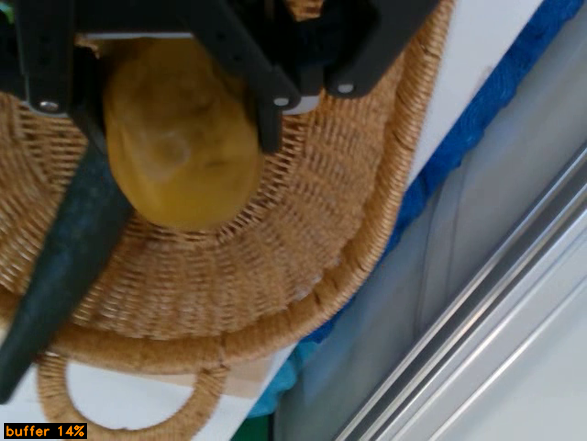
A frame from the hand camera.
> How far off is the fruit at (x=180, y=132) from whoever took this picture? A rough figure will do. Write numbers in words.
fifteen centimetres
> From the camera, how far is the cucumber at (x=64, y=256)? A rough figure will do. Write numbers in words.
twenty-nine centimetres
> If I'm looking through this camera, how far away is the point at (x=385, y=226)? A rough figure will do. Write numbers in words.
thirty centimetres
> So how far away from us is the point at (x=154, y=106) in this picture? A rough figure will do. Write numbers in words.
fifteen centimetres
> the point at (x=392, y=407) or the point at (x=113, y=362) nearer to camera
the point at (x=113, y=362)
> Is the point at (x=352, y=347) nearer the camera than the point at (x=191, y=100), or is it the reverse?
the point at (x=191, y=100)
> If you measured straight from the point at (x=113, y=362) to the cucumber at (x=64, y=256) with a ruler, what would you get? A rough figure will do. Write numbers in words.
eight centimetres
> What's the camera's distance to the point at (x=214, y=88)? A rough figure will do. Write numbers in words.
fifteen centimetres
